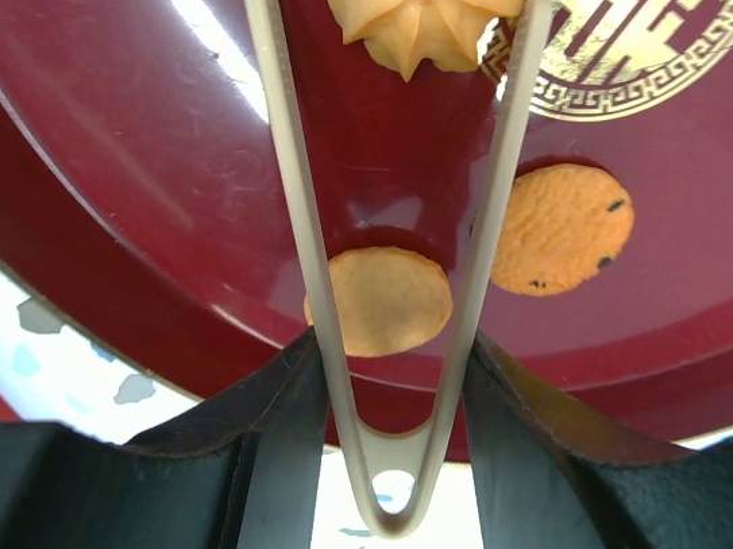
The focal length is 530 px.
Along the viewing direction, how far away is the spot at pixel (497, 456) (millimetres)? 95
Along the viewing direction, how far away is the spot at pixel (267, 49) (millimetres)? 108
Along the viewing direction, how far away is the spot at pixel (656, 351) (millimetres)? 181
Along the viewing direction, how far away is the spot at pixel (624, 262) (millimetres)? 157
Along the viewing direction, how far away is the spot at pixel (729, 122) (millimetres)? 129
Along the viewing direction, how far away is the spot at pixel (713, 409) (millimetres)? 174
